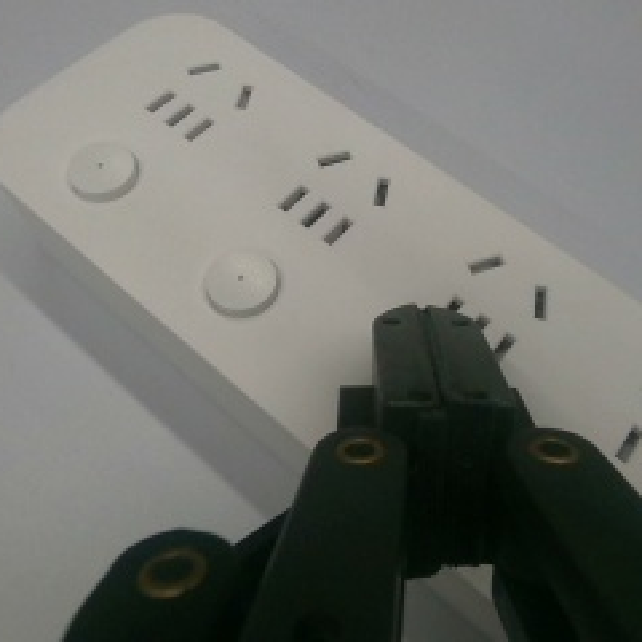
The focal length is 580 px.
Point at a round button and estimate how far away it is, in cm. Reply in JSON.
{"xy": [105, 167], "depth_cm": 12.5}
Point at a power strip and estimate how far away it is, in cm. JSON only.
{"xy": [250, 220], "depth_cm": 12.3}
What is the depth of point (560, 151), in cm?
17.8
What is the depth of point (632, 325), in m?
0.12
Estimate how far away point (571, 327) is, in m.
0.12
